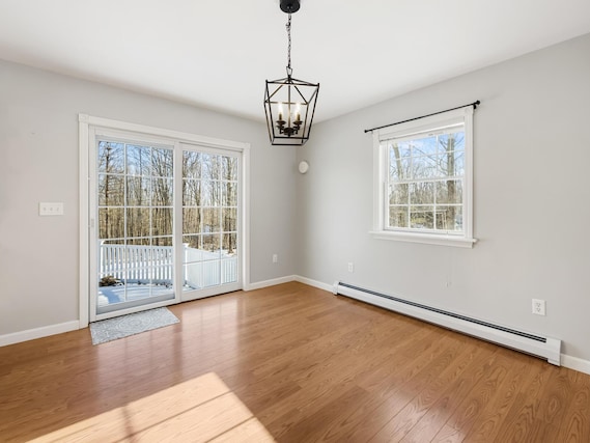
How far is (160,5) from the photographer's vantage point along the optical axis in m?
1.86

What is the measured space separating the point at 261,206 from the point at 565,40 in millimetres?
3563

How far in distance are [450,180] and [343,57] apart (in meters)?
1.64

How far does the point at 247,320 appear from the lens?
313 centimetres

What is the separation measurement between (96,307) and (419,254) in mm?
3610

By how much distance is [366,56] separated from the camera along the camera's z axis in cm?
250

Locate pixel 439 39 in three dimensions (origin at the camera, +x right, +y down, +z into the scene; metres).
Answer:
(1.14, -1.44, 2.26)

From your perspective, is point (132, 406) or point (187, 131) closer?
point (132, 406)

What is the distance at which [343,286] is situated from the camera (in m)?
3.93

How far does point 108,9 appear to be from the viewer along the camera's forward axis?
6.19 feet

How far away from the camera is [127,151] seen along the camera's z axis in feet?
10.6

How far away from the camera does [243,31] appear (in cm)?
213

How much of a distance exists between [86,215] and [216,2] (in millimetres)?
2367

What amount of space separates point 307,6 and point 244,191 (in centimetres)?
261

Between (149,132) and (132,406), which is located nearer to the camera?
(132,406)

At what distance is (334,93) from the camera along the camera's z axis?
329cm

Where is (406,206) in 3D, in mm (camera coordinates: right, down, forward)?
(1332, -174, 3397)

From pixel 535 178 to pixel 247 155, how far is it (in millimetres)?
3282

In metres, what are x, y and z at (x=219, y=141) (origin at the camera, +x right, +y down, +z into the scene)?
(-1.04, -1.09, 3.85)

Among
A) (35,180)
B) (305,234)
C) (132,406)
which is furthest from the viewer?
(305,234)

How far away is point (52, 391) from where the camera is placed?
1880mm

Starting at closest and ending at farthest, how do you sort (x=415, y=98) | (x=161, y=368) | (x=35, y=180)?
(x=161, y=368) < (x=35, y=180) < (x=415, y=98)

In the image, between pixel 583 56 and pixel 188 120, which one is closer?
pixel 583 56
